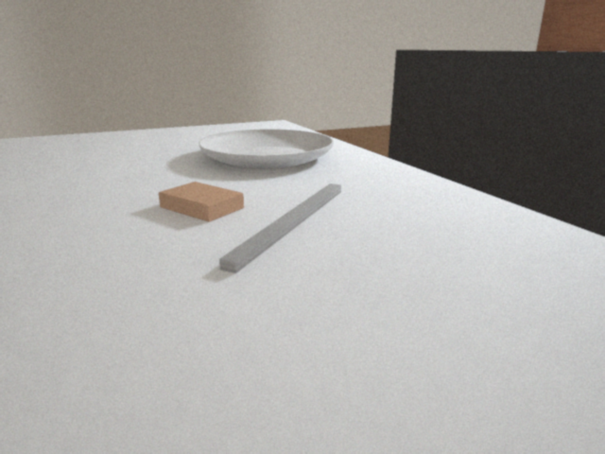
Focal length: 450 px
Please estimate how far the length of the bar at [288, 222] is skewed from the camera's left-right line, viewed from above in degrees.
65
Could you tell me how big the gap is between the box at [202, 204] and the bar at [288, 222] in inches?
2
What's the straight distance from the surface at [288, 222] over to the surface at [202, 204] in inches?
3
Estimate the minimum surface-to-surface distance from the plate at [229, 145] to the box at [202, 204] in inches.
4
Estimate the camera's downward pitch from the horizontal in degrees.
22
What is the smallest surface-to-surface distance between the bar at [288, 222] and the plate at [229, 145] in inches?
3
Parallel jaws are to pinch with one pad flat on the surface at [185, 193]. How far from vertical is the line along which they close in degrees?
1
